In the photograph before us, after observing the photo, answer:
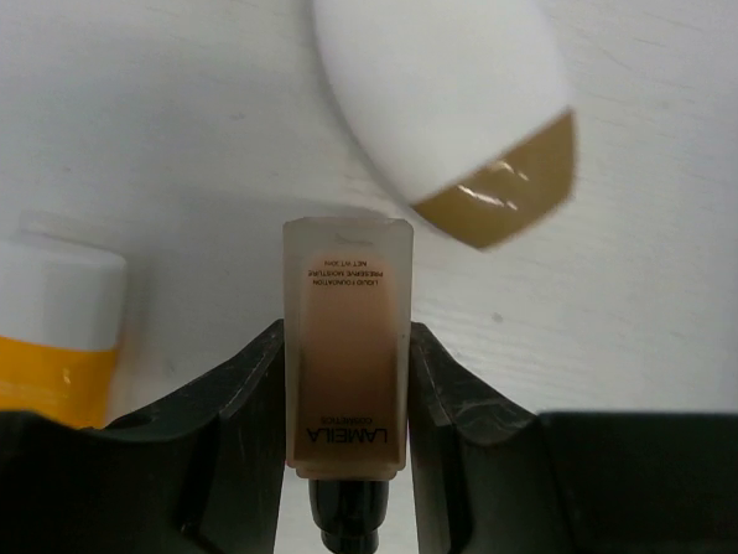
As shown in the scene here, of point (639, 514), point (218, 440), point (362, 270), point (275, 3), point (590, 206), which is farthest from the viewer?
point (590, 206)

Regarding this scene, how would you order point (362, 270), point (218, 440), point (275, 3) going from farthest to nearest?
1. point (275, 3)
2. point (362, 270)
3. point (218, 440)

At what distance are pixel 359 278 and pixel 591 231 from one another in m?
0.093

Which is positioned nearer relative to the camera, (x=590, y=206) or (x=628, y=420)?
(x=628, y=420)

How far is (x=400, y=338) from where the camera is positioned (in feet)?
0.400

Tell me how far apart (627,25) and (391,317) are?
0.120 meters

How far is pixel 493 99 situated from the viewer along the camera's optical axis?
4.99 inches

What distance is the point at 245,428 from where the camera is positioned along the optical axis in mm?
87

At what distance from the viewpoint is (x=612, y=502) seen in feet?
0.099

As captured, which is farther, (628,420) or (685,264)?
(685,264)

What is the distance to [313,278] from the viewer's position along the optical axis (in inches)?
4.65

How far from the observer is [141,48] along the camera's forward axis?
0.450ft

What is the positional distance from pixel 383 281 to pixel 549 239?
75 mm

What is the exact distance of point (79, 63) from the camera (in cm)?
13.6

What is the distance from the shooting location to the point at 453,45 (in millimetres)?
124

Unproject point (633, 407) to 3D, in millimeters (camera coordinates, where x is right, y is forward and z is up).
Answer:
(101, 185, -50)

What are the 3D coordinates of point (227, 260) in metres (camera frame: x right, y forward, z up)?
(-0.045, 0.155, 0.005)

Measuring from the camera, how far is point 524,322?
0.171m

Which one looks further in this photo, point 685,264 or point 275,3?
point 685,264

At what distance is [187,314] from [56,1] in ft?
0.312

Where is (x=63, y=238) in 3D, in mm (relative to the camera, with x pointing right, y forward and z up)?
(-93, 147, 12)

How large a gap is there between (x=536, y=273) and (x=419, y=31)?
8.8 centimetres

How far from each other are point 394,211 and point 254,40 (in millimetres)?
65
